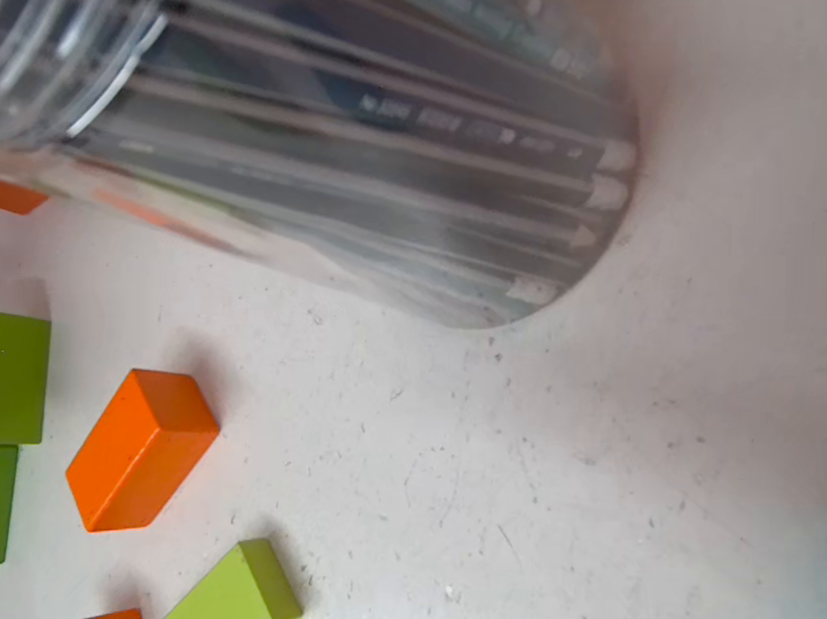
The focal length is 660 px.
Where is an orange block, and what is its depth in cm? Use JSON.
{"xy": [158, 425], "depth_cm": 23.8}
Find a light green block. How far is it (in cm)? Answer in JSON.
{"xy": [230, 617], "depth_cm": 22.9}
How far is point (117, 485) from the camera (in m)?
0.251
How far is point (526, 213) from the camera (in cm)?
14.4
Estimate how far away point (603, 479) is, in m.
0.170
